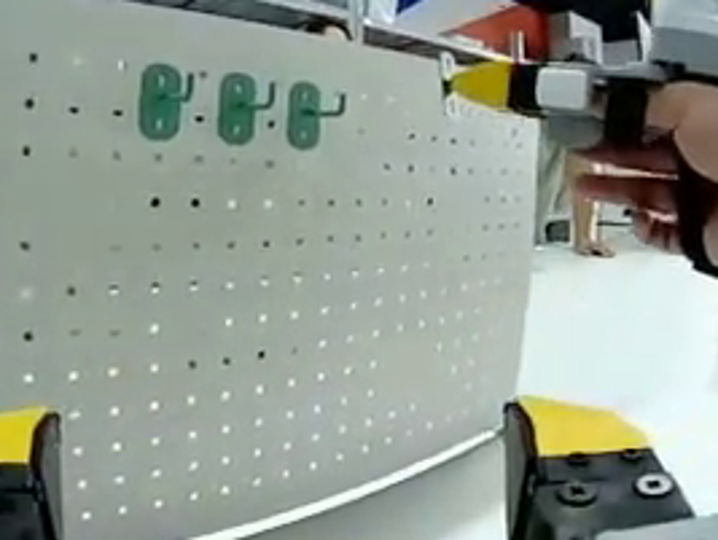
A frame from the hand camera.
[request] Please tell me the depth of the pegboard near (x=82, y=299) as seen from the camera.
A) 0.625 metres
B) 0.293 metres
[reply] B
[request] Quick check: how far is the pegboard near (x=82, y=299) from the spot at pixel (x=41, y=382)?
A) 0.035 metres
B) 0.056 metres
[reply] B
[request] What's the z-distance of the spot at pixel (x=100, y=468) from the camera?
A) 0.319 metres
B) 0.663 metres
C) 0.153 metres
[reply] A
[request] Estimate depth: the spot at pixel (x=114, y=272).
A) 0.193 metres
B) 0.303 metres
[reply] B
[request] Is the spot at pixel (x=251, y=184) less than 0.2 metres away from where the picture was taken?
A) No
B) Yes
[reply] A
